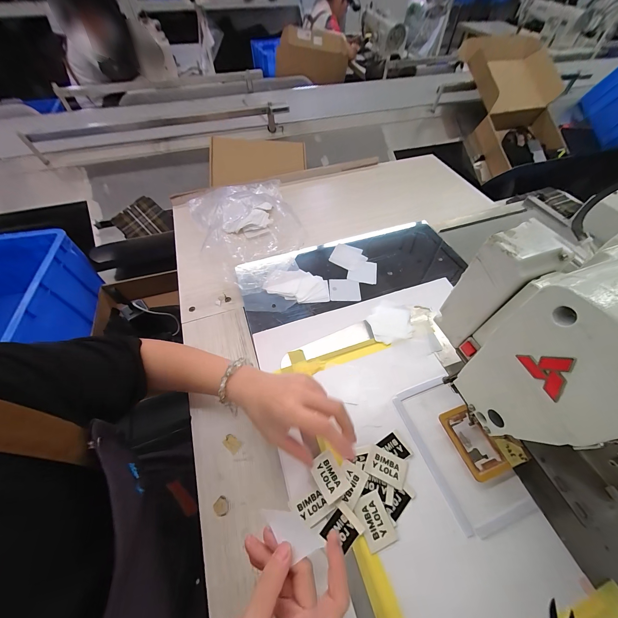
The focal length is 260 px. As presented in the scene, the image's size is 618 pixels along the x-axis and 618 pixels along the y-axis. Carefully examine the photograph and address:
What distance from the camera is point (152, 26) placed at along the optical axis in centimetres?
127.9

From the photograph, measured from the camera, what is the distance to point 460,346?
0.936 feet

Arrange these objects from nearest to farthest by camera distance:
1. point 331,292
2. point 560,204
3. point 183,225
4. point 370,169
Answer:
point 331,292
point 183,225
point 370,169
point 560,204

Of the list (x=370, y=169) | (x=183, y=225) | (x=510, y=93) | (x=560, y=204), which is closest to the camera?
(x=183, y=225)

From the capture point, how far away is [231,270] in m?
0.539

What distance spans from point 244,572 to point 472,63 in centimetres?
190.5

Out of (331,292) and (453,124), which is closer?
(331,292)

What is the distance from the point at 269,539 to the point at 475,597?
8.79 inches

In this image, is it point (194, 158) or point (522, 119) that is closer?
point (194, 158)

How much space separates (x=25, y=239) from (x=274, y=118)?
872mm

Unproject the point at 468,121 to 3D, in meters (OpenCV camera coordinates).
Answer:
(0.768, -0.904, 1.256)

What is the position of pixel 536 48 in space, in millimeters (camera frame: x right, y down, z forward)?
(1051, -1203, 1200)

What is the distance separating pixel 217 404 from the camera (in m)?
0.393

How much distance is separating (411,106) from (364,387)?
135.0 cm

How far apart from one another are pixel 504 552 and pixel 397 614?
0.133 metres

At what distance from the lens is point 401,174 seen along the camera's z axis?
756 millimetres

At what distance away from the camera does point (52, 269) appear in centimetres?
71.0

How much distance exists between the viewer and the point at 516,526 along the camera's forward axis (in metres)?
0.296

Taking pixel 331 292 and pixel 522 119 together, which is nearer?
pixel 331 292

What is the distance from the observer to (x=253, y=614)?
202mm

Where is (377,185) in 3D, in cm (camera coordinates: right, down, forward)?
(19.4, -34.7, 73.5)

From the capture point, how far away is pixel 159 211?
86.3 centimetres

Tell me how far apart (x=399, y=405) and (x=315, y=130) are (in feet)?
3.652
